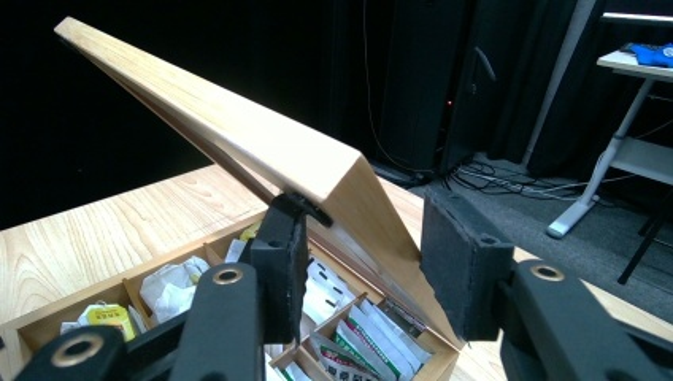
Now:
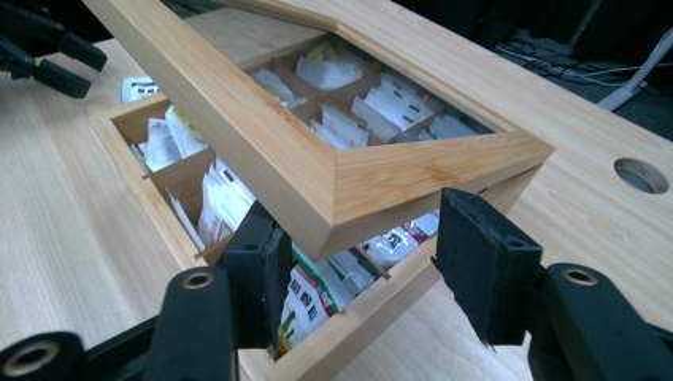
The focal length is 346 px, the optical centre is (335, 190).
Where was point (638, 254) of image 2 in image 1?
out of view
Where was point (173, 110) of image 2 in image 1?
[90, 312]
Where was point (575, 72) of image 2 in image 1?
[533, 188]
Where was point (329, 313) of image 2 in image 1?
out of view
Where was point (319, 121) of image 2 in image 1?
hidden
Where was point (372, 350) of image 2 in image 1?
out of view
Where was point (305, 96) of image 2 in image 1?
hidden
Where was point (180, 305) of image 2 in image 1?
on the gripper
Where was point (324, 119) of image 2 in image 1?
hidden
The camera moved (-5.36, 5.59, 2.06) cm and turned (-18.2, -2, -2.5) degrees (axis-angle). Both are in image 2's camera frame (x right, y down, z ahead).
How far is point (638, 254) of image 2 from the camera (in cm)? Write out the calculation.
Same point in image 1: out of view, so can't triangulate
Estimated depth: about 28.4 cm
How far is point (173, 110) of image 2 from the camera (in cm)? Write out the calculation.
Same point in image 1: (90, 312)
Lens distortion: small
With the camera's turn undone = (90, 312) rotated by (18.2, 2, 2.5) degrees = (117, 186)
Disparity in y = 186 - 110 = 76 px
Pixels from centre = 186 - 190 = -4 px
Depth = (focal length * move down - pixels from centre * move ahead) / disparity = (346 * 5.59 - (-4) * 2.06) / 76 = (1934.14 - (-8.24)) / 76 = 1942.38 / 76 = 25.6 cm
